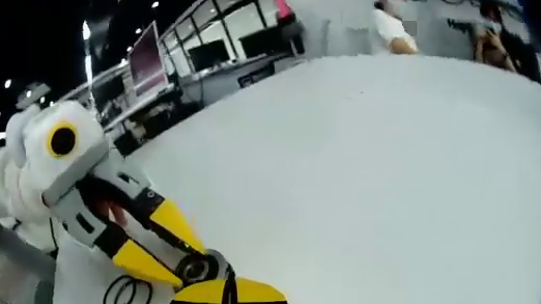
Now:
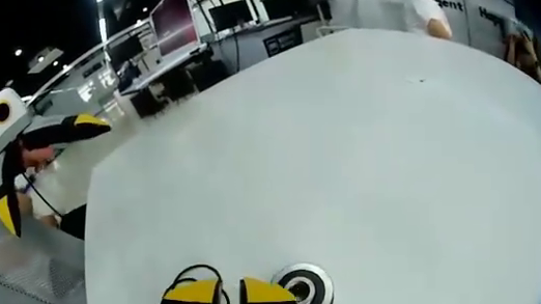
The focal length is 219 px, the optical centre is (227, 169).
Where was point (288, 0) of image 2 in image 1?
[264, 38]
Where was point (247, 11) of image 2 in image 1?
[224, 51]
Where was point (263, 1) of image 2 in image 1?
[241, 40]
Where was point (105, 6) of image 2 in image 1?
[90, 45]
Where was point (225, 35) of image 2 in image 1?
[203, 75]
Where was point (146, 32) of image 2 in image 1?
[129, 73]
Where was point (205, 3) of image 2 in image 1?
[186, 44]
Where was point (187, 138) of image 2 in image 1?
[146, 168]
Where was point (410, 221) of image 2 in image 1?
[322, 216]
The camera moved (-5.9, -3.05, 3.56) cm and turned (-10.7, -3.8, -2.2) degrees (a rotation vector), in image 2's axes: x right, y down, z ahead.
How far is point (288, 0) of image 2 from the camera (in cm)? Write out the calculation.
In image 1: (264, 38)
Lens distortion: too large to triangulate
Depth ≈ 223.7 cm
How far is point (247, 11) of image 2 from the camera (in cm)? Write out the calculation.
In image 1: (224, 51)
Lens distortion: too large to triangulate
Depth ≈ 216.7 cm
